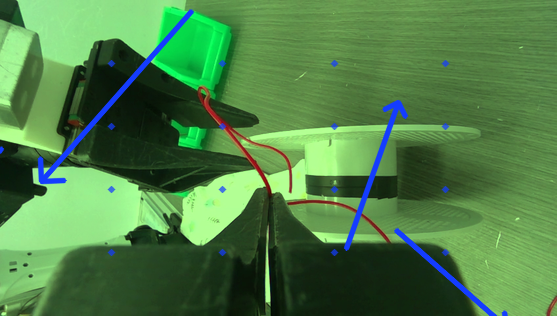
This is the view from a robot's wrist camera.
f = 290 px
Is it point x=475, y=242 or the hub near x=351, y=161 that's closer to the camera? hub near x=351, y=161
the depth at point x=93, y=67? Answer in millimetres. 179
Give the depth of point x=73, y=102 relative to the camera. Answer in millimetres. 177
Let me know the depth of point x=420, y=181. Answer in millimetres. 312
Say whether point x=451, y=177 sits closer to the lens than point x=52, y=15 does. yes
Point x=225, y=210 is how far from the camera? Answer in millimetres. 552
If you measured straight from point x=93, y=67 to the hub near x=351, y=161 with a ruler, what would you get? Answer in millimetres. 188
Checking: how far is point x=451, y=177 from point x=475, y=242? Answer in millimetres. 66
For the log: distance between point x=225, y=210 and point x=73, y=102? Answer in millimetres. 399
